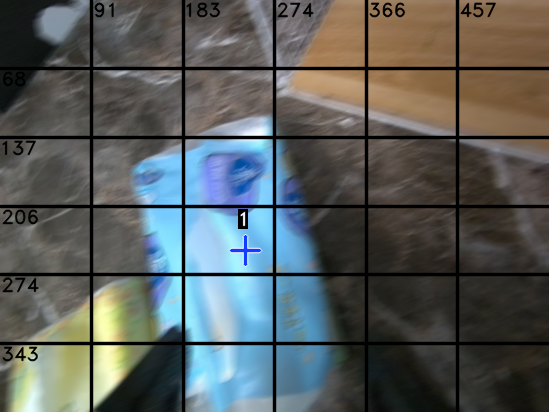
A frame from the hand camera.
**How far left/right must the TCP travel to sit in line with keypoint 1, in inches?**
0.5 inches to the left

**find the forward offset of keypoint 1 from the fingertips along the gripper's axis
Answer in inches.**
approximately 1.6 inches

